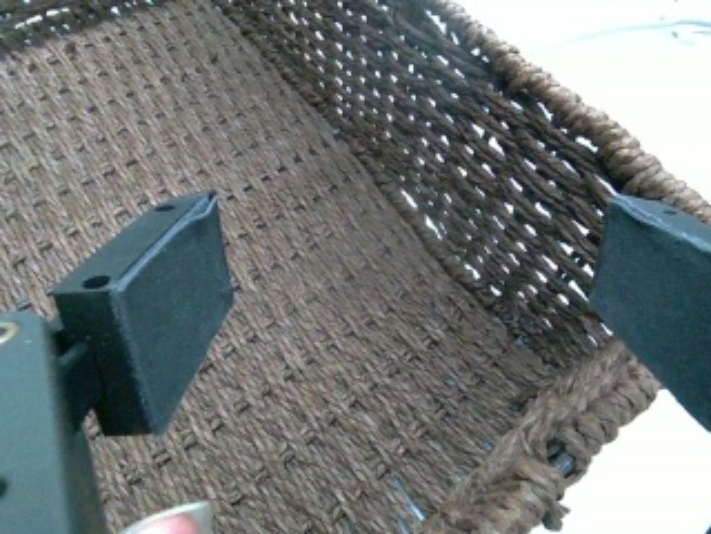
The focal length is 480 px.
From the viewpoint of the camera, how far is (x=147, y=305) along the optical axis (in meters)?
0.08

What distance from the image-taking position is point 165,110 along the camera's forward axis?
0.963 ft

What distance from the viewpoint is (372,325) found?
23.0 centimetres

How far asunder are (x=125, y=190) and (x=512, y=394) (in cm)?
22.2

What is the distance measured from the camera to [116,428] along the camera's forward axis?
0.255 ft

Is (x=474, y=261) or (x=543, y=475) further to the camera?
(x=474, y=261)

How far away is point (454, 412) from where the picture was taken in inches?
8.31

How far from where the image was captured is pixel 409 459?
0.659ft

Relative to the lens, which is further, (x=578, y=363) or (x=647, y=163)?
(x=578, y=363)

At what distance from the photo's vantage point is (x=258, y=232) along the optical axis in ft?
0.83

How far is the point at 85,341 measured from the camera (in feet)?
0.24

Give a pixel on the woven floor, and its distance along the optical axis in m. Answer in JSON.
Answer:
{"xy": [336, 334], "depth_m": 0.227}

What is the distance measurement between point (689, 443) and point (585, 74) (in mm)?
258

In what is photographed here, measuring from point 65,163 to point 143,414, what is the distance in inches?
9.53

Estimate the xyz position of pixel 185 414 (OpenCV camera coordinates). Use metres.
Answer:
(-0.071, 0.062, 0.206)

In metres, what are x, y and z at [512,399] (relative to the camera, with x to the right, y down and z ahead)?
(0.071, 0.060, 0.215)

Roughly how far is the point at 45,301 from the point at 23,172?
8.3 centimetres
